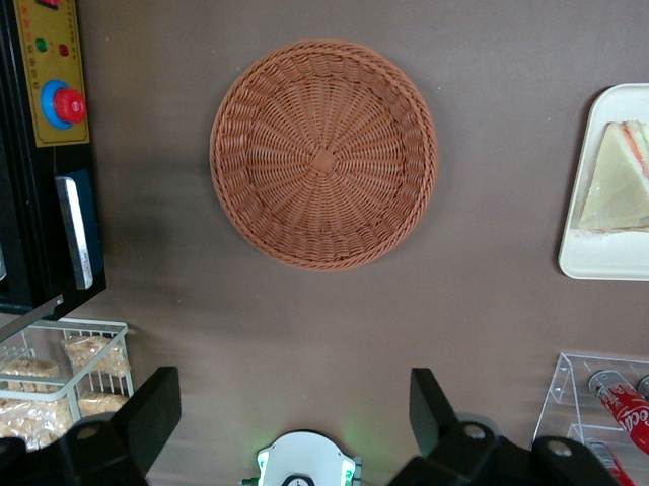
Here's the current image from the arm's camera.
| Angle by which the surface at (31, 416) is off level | 16 degrees |
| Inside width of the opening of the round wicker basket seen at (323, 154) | 274 mm |
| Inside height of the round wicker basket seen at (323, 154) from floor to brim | 46 mm |
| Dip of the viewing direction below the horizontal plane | 69 degrees |
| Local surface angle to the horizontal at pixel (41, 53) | 89 degrees |
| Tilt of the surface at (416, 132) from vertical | 27 degrees |
